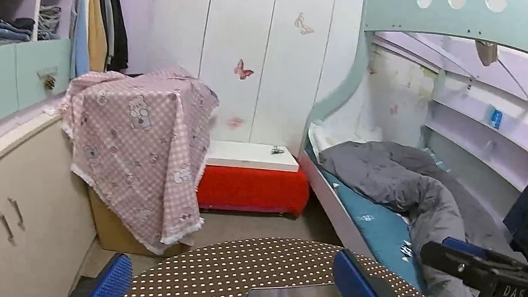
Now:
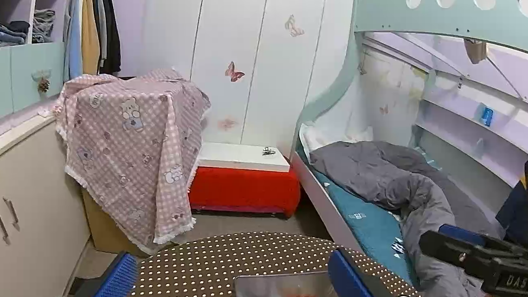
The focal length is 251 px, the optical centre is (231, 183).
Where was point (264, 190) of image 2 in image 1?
[273, 190]
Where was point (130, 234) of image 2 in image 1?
[137, 233]
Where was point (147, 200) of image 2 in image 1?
[155, 200]
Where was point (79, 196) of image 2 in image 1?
[86, 195]
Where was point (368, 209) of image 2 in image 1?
[376, 211]
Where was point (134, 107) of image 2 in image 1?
[142, 105]
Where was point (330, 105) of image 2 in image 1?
[339, 104]
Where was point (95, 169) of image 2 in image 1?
[102, 168]
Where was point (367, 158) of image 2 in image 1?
[376, 159]
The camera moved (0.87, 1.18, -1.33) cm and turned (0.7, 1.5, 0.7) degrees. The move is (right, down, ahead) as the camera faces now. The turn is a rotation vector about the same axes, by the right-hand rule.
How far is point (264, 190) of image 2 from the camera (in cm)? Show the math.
Same point in image 1: (273, 190)
Lens distortion: small
With the camera's turn undone = (273, 190) rotated by (-0.7, -1.5, -0.7) degrees = (266, 193)
Shift in y = 193 − 190 = 3 px, too small to triangulate
Estimated depth ≈ 150.5 cm
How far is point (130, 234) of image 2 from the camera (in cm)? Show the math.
Same point in image 1: (137, 233)
Lens distortion: too large to triangulate
Estimated depth ≈ 104.9 cm
